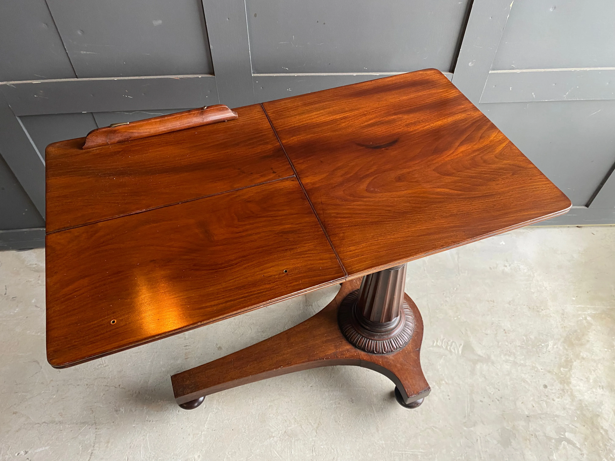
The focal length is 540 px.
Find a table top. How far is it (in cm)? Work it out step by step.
Location: (271, 206)
Endpoints: (50, 265), (515, 147)
Apparent size = √((515 - 50)² + (265 - 147)²) = 480 px
Real size ≈ 83.0 cm
Depth = focal length · real size / apparent size = 540 · 83.0 / 480 = 93.4 cm
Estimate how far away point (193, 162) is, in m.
1.020
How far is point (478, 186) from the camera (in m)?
0.947
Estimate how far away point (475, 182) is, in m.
0.953
